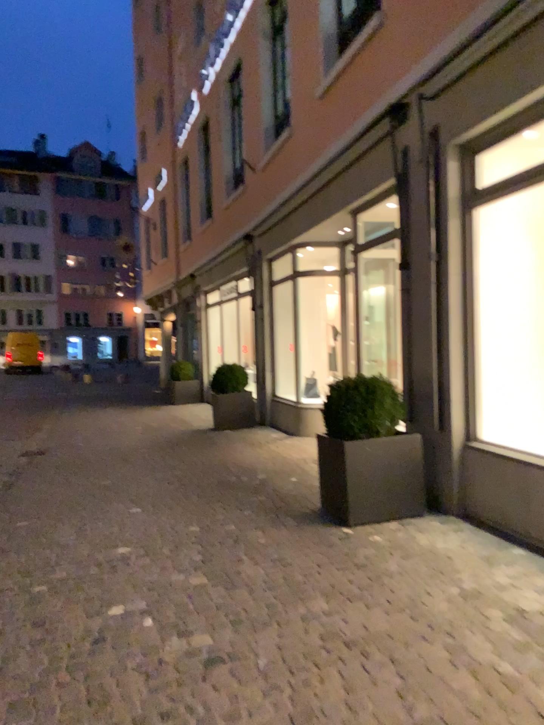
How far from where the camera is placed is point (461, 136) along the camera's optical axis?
3982 millimetres

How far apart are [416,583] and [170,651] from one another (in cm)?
129

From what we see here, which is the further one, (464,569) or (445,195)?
(445,195)

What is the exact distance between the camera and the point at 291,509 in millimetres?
4578

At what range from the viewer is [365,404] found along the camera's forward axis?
14.0ft

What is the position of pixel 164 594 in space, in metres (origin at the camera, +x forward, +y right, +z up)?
(3.14, -0.56, -1.27)

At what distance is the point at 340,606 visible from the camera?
2865mm

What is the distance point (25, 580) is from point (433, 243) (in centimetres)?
354

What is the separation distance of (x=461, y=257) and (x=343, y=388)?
1.26 m

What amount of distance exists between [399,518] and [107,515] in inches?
88.8

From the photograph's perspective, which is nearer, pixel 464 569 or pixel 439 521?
pixel 464 569

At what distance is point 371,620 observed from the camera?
2699 mm

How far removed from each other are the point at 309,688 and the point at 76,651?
1.08m

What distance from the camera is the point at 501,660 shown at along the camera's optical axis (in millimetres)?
2309

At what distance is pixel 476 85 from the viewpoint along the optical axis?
12.6 ft

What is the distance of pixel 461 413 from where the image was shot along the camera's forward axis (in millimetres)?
4207

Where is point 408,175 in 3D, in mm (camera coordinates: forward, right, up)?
(4684, 1082, 1413)

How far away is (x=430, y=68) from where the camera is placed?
408cm

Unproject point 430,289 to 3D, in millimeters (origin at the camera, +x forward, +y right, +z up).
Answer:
(4445, 1197, 492)

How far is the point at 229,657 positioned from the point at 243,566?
100 cm
